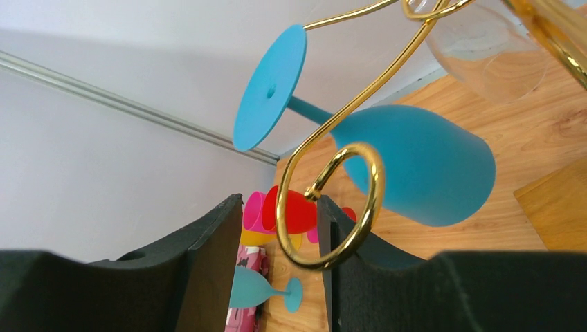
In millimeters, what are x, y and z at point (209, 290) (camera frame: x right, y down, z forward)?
(-23, 36, 85)

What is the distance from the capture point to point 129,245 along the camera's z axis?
0.755 m

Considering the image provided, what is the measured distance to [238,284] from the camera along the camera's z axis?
58.2 cm

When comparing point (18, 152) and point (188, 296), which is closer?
point (188, 296)

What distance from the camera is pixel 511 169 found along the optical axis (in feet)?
1.208

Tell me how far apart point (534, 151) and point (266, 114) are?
1.185 ft

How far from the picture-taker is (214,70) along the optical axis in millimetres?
646

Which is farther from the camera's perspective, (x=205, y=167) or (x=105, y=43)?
(x=205, y=167)

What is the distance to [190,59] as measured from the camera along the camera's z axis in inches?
24.50

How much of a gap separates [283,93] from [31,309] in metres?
0.128

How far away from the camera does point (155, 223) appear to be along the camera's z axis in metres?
0.799

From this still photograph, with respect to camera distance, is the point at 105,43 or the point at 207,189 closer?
the point at 105,43

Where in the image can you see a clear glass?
[484,52]

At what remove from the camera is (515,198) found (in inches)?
13.94

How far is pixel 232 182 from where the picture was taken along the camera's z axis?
94.5 centimetres

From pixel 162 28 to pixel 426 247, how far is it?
58.9 centimetres

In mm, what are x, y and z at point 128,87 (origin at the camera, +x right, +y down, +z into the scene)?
(-416, -197, 757)

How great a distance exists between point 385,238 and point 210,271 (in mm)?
468
